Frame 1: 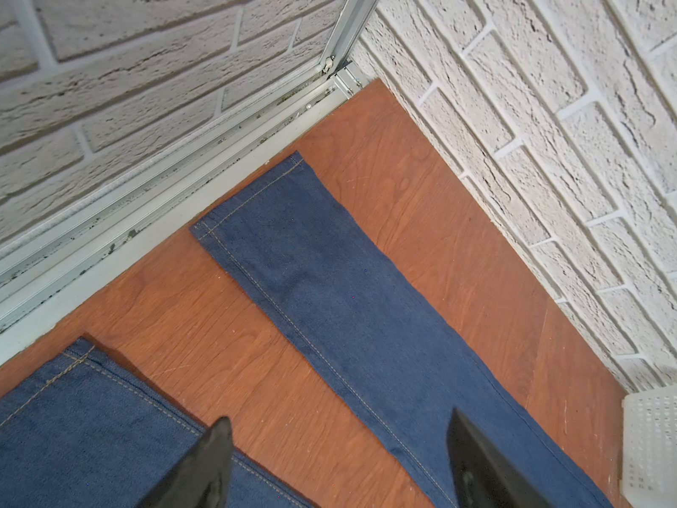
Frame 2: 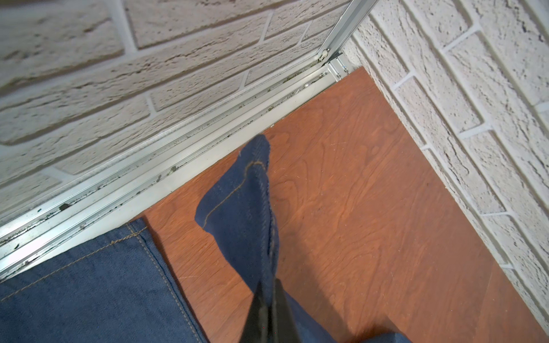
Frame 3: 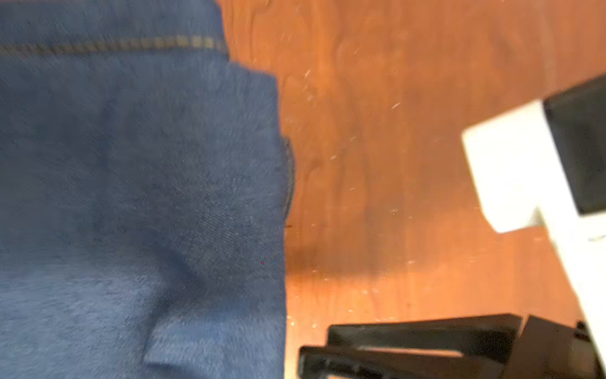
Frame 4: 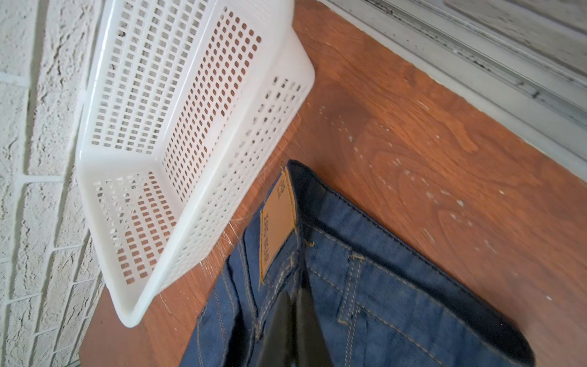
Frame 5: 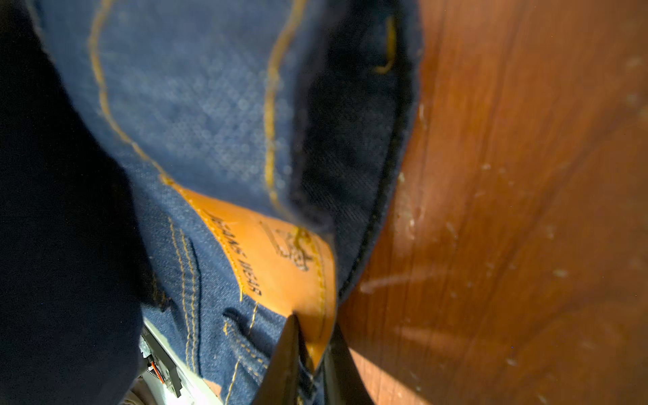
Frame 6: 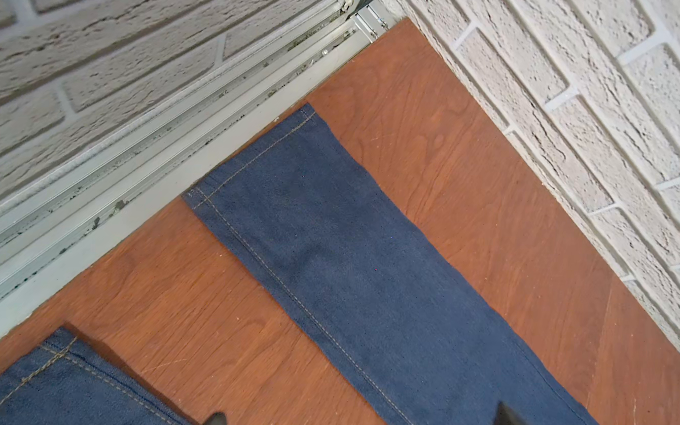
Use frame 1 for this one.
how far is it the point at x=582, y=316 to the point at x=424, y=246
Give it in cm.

40.1cm.

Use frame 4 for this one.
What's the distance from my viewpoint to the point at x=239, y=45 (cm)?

27.3cm.

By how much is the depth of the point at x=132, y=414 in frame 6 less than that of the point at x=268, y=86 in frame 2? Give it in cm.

12.8cm.

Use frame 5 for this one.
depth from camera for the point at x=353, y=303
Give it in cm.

8.3cm.

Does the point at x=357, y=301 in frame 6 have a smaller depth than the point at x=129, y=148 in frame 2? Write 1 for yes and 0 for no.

0

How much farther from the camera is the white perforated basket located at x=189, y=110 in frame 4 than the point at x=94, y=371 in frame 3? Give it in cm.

18.5cm.

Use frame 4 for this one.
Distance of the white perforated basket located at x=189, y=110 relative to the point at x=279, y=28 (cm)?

26.6cm.

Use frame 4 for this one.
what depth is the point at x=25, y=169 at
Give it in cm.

33.5cm.

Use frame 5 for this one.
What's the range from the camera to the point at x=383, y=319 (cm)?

7.7cm.

